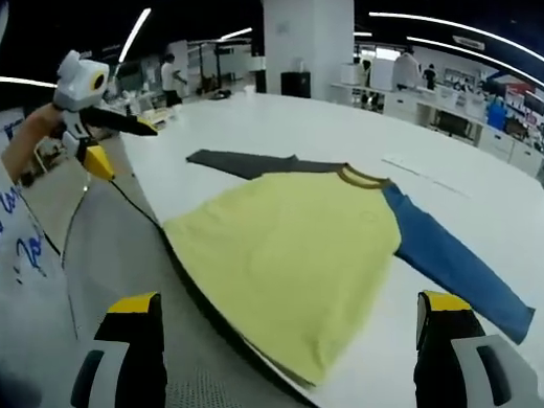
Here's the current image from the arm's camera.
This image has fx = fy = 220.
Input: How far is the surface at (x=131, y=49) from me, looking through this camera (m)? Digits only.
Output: 4.001
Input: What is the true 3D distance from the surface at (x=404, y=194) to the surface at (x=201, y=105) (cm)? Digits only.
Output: 153.4
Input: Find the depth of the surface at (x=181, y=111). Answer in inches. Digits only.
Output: 55.0
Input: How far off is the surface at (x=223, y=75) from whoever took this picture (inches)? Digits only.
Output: 216.8
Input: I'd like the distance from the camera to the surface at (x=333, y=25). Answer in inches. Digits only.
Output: 91.4
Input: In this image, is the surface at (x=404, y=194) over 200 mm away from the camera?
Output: Yes
